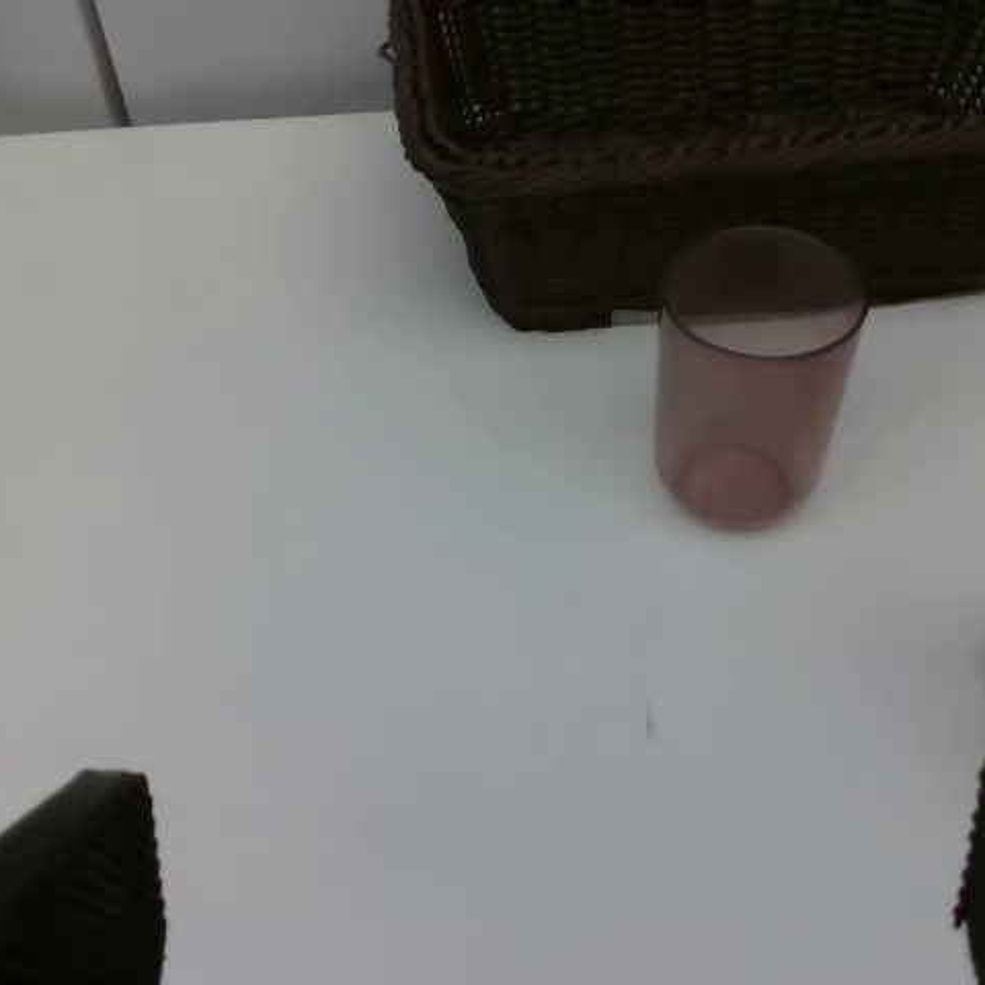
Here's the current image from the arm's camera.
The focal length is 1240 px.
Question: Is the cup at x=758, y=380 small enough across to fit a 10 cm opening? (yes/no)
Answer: yes

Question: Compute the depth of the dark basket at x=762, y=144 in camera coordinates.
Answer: 47.1 cm or so.

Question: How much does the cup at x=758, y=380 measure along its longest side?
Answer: It comes to about 11.3 cm.

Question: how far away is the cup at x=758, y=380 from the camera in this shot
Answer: Approximately 40.8 cm.

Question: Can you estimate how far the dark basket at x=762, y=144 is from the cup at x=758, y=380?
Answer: Around 11.4 cm, point to point.

